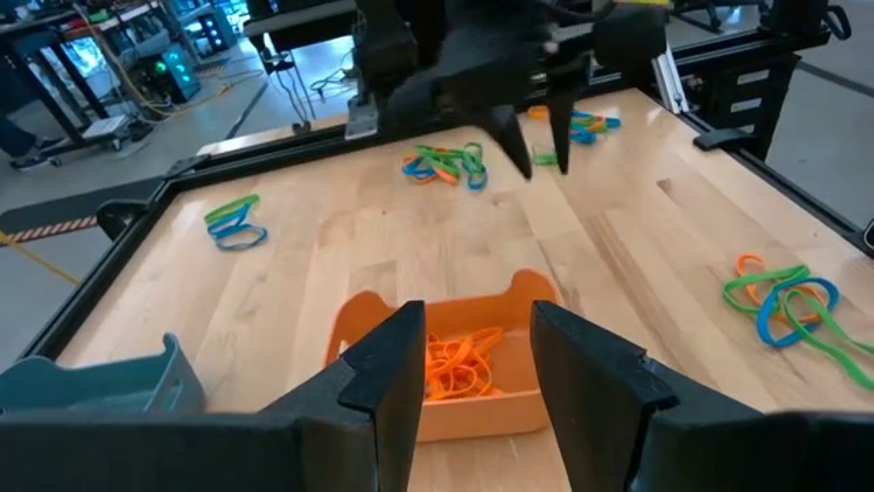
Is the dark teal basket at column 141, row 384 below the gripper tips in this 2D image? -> Yes.
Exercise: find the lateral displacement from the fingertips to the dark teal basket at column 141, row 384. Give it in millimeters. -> Around 257mm left.
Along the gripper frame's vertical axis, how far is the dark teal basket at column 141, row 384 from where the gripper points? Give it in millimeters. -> Shift 171mm down.
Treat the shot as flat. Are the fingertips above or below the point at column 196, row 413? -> The fingertips appear above the point at column 196, row 413 in the shot.
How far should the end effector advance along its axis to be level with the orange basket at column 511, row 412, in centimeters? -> Still 10.9cm.
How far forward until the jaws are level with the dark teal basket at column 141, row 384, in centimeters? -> Approximately 20.4cm.
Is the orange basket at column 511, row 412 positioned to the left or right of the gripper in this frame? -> That's right.
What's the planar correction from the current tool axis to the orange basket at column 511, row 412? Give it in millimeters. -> Shift 30mm right and 117mm down.
